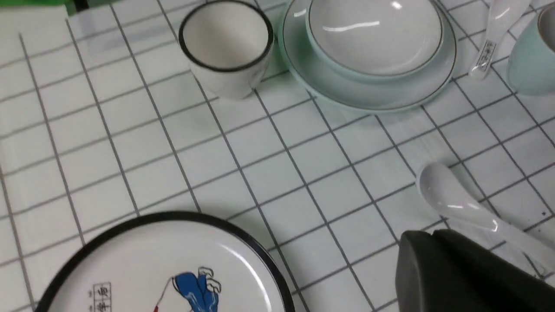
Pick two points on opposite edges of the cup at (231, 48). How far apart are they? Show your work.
Physical size ≈ 7.7 cm
Edges: (178, 36), (269, 58)
Size in pixels = √((269 − 178)² + (58 − 36)²) = 94 px
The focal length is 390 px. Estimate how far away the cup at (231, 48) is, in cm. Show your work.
Depth = focal length × physical size ÷ size in pixels = 390 × 7.7 ÷ 94 = 31.9 cm
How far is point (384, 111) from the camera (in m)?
0.37
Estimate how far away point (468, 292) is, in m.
0.09
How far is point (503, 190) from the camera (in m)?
0.36
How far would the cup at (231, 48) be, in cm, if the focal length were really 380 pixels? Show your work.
Depth = focal length × physical size ÷ size in pixels = 380 × 7.7 ÷ 94 = 31.1 cm
